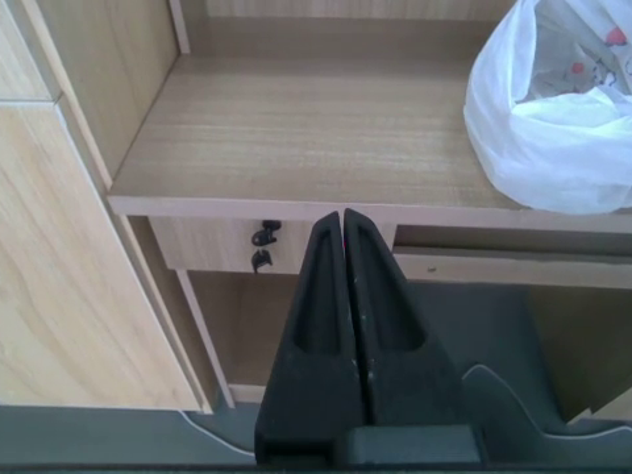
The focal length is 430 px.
<question>Tell which is farther away: the spot at (211, 128) or the spot at (452, 320).</question>
<answer>The spot at (452, 320)</answer>
<question>Depth reading at the spot at (125, 382)?</question>
<answer>71.8 cm</answer>
<question>In terms of depth, which comes first from the camera: the spot at (38, 348) or the spot at (258, 217)?</question>
<answer>The spot at (258, 217)</answer>
<question>whether the spot at (179, 37) is farther from the viewer than the spot at (404, 173)
True or false?</question>
<answer>True</answer>
<question>what is distance between the spot at (125, 382) and the spot at (211, 128)</question>
<answer>47.8 cm</answer>
<question>If you stretched a string from the spot at (258, 217) straight to the spot at (38, 348), how long would it be?</question>
<answer>45.1 cm</answer>
